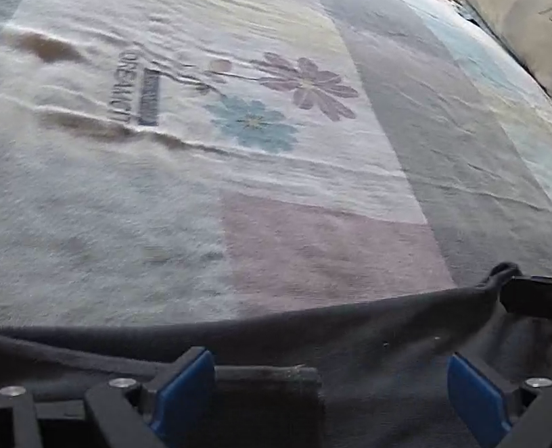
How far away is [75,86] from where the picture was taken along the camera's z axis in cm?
31.5

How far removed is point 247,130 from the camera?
36.8 centimetres

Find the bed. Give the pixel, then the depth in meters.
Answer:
(134, 53), 0.374 meters

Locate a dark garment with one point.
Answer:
(392, 358)

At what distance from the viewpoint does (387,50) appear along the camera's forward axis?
61.5 cm

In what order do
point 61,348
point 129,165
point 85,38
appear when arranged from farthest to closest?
point 85,38
point 129,165
point 61,348

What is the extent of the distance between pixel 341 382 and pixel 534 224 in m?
0.342

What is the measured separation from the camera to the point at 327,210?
34.3 cm

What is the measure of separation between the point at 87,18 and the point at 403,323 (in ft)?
1.120

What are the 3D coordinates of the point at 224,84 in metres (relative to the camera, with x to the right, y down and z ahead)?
(-0.043, -0.113, 0.400)

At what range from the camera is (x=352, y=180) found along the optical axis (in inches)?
15.07

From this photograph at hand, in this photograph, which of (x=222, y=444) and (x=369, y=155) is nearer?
(x=222, y=444)

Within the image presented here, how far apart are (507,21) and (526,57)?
104 millimetres

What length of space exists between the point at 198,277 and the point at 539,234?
36.6 centimetres

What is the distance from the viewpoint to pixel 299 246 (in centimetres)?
30.5

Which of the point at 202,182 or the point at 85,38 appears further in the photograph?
the point at 85,38

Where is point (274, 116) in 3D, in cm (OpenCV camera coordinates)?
(-0.2, -8.6, 39.8)

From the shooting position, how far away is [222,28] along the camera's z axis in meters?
0.472

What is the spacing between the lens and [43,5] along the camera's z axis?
1.197ft
